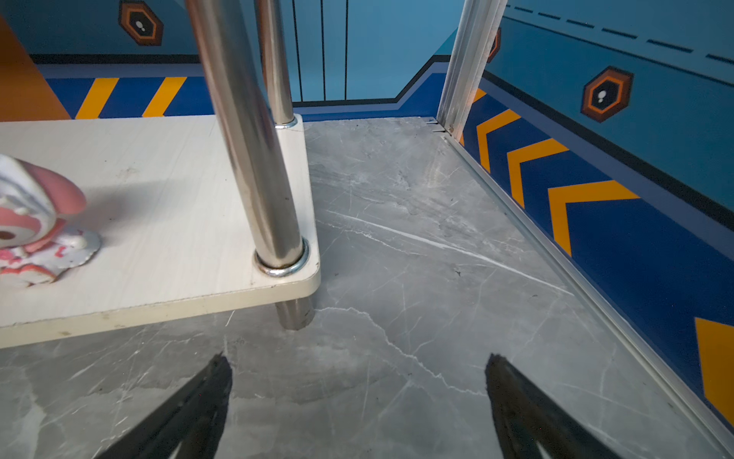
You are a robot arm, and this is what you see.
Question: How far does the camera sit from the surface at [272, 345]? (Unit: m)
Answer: 0.18

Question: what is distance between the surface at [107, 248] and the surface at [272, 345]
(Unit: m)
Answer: 0.11

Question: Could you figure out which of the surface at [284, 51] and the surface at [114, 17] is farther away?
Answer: surface at [114, 17]

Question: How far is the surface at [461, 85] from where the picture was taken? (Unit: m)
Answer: 0.44

